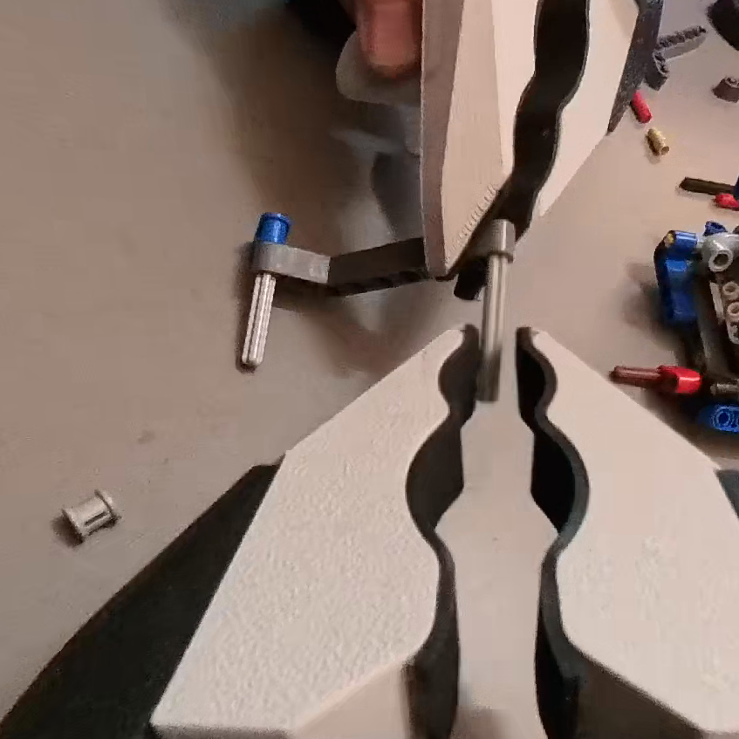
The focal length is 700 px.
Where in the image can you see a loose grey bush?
(91, 513)

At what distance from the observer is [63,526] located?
0.150 m

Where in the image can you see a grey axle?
(492, 329)

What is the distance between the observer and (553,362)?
4.46 inches

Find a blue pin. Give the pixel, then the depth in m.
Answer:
(269, 231), 0.188 m

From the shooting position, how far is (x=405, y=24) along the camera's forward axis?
0.166 metres

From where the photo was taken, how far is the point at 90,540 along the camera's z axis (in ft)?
0.490

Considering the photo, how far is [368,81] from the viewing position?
180 millimetres

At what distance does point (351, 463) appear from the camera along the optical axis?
0.096 m
